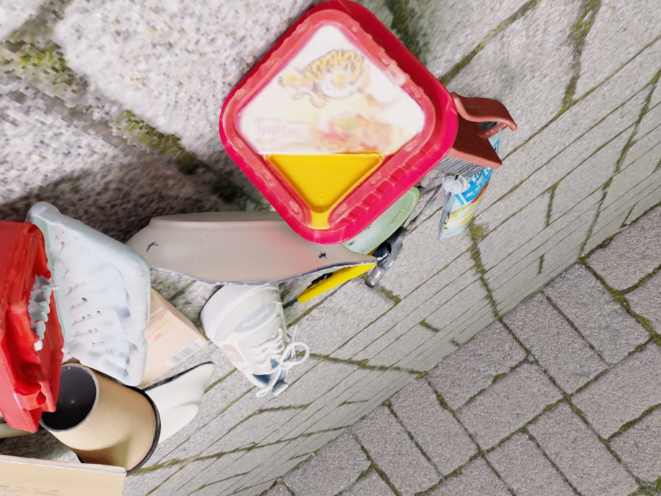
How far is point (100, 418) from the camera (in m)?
0.58
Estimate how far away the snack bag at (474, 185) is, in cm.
73.7
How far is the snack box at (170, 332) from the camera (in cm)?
61.9
